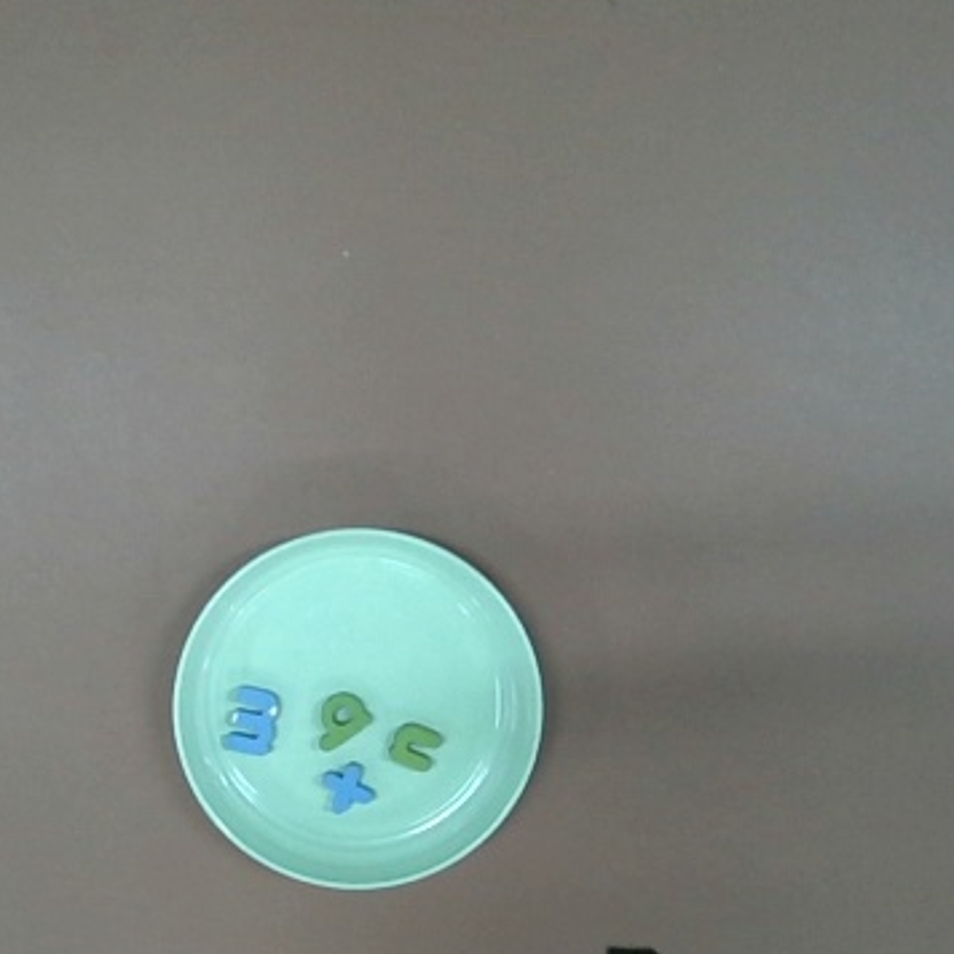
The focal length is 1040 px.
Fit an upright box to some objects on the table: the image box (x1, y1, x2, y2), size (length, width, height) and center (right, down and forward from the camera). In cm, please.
1. mint green plate: [174, 528, 544, 890]; [19.6, 19.5, 1.8]; [-6.5, 12.8, 56.4] cm

